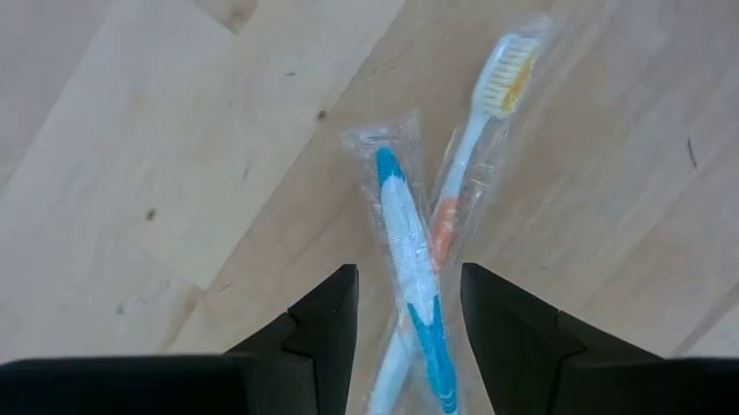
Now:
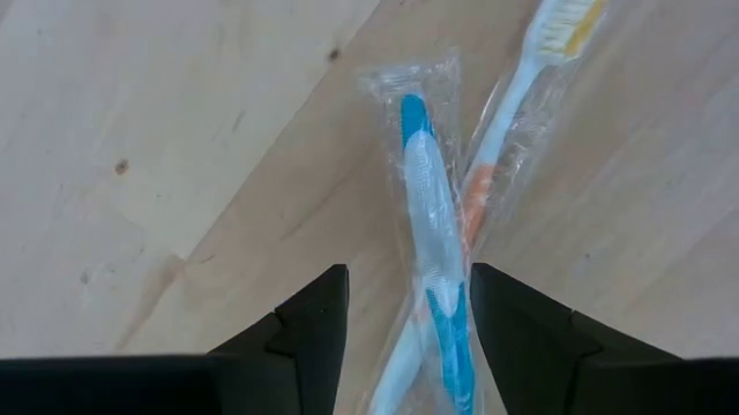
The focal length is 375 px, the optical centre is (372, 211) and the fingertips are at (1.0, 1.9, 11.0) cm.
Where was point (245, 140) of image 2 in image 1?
[252, 186]
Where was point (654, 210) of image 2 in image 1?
[593, 227]
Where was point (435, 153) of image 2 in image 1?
[406, 193]
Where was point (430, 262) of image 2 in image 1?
[408, 280]
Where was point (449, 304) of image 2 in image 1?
[427, 315]
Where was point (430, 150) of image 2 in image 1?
[400, 190]
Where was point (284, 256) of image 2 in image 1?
[288, 281]
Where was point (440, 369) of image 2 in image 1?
[424, 370]
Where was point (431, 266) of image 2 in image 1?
[410, 284]
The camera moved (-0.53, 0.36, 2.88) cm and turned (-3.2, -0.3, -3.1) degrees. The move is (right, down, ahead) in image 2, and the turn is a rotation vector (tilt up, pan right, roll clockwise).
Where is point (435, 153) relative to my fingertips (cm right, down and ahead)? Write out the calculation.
Same point in image 1: (406, 193)
Lens distortion: small
Corrected for the turn = (406, 193) rotated by (3.2, 0.3, 3.1) degrees = (410, 174)
Shift in x = 410 - 435 = -25 px
Pixels from centre = 410 - 372 = 38 px
Depth = (focal length * move right - pixels from centre * move ahead) / shift = (375 * (-0.53) - 38 * 2.88) / (-25) = (-198.75 - 109.44) / (-25) = -308.19 / (-25) = 12.3 cm
Right of the camera = (x - centre x) * depth / focal length = (435 - 372) * 12.3 / 375 = 2.1 cm
Down from the camera = (y - centre y) * depth / focal length = (153 - 211) * 12.3 / 375 = -1.9 cm
Offset = (right, down, depth) - fingertips = (2.1, -1.9, 12.3) - (1.0, 1.9, 11.0) = (1.1, -3.8, 1.3) cm
If I closed now, would that point be between the fingertips? no
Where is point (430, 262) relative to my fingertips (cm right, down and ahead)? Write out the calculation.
Same point in image 1: (408, 280)
Lens distortion: small
Corrected for the turn = (408, 280) rotated by (3.2, 0.3, 3.1) degrees = (406, 260)
Shift in x = 406 - 430 = -24 px
Pixels from centre = 406 - 372 = 34 px
Depth = (focal length * move right - pixels from centre * move ahead) / shift = (375 * (-0.53) - 34 * 2.88) / (-24) = (-198.75 - 97.92) / (-24) = -296.67 / (-24) = 12.4 cm
Right of the camera = (x - centre x) * depth / focal length = (430 - 372) * 12.4 / 375 = 1.9 cm
Down from the camera = (y - centre y) * depth / focal length = (262 - 211) * 12.4 / 375 = 1.7 cm
Offset = (right, down, depth) - fingertips = (1.9, 1.7, 12.4) - (1.0, 1.9, 11.0) = (0.9, -0.2, 1.4) cm
If I closed now, would that point be between the fingertips? maybe
